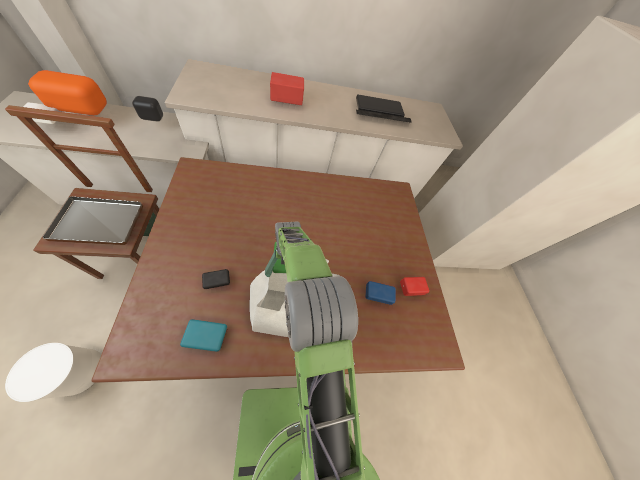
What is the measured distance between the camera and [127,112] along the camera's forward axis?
1680mm

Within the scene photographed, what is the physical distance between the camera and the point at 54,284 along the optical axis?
5.353 ft

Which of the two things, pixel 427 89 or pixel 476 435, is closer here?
pixel 476 435

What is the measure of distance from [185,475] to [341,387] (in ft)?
5.318

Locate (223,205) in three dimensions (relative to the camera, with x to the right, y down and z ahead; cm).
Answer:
(-55.7, -19.9, 133.1)

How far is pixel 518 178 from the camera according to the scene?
4.621 ft

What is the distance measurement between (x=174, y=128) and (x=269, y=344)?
1663mm

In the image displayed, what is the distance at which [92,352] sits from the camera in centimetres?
141.3

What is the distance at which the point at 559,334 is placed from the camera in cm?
200.2

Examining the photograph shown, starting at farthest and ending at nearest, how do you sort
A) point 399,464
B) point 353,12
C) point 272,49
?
point 272,49
point 353,12
point 399,464

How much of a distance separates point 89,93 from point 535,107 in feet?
8.599

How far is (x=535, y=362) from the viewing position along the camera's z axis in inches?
77.32

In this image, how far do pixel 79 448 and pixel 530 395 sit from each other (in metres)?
3.028

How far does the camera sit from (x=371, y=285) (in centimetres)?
118.7

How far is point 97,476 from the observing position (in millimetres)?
1224

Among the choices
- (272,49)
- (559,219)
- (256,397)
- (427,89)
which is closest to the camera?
(256,397)

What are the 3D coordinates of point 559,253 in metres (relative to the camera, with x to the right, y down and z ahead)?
(2.115, 0.119, 2.039)

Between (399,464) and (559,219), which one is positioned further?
(559,219)

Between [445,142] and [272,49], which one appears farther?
[272,49]

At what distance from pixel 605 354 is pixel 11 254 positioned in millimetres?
4430

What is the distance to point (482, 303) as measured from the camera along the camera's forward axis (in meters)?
2.162

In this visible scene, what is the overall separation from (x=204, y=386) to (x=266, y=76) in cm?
221.8

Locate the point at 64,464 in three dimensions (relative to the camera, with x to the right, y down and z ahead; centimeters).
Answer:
(-135.5, 119.1, 122.5)
